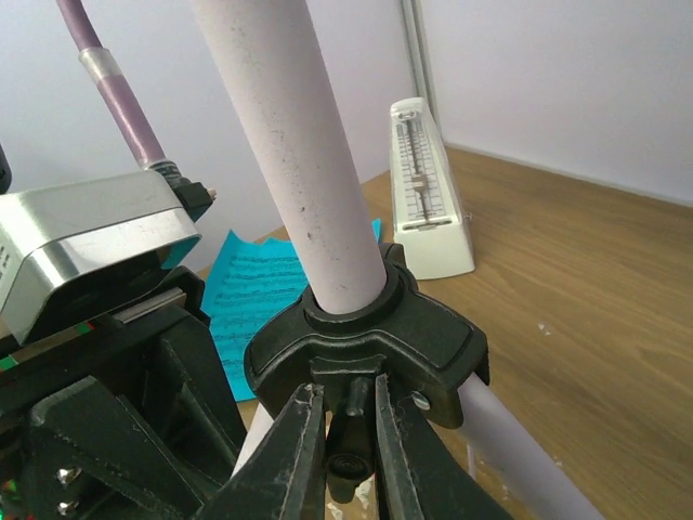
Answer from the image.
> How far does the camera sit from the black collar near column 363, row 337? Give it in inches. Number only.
3.8
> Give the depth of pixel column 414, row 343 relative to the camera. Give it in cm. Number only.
9.4
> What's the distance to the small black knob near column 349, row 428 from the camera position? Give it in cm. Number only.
8.7
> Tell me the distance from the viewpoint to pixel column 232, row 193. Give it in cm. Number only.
72.4
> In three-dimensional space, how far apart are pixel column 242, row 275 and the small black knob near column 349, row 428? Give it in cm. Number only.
55.0
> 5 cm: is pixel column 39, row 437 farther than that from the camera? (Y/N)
Y.
